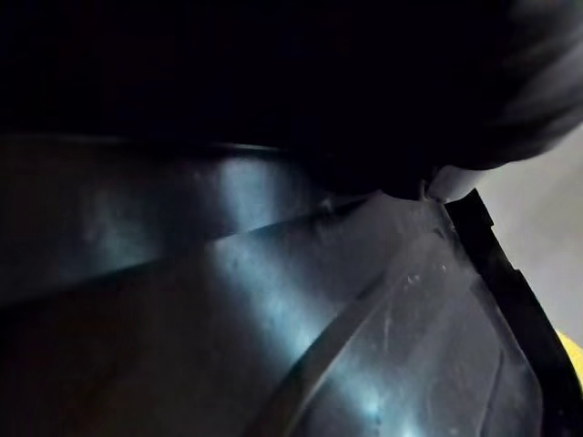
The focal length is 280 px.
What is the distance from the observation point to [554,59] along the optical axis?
4.6cm

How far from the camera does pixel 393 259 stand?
0.108 meters

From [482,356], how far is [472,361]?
14mm

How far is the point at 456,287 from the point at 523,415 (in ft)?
0.212

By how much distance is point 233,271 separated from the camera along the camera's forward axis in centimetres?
6.3

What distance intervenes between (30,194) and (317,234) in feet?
0.207

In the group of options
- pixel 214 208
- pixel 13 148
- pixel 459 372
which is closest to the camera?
pixel 13 148

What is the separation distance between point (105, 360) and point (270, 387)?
1.25 inches

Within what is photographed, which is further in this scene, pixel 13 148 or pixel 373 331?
pixel 373 331

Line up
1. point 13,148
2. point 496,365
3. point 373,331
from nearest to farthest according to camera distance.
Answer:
point 13,148, point 373,331, point 496,365

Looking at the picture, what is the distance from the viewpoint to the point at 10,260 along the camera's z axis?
41 mm

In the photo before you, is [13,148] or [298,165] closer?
[13,148]

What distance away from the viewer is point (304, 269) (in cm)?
7.8

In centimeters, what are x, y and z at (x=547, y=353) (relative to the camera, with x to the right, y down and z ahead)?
(14.4, 6.8, 16.3)

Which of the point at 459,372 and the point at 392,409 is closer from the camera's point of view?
the point at 392,409

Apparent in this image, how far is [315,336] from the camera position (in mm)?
74

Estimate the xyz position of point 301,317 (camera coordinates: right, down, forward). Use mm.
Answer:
(1, 21, 72)

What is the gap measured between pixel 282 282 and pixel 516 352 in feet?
0.562

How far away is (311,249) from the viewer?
8.2cm

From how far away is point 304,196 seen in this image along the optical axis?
8.4cm

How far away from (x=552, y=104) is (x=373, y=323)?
0.224 ft

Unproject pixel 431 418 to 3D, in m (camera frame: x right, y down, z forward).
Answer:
(0.043, 0.059, 0.091)

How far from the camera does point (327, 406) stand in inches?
2.63
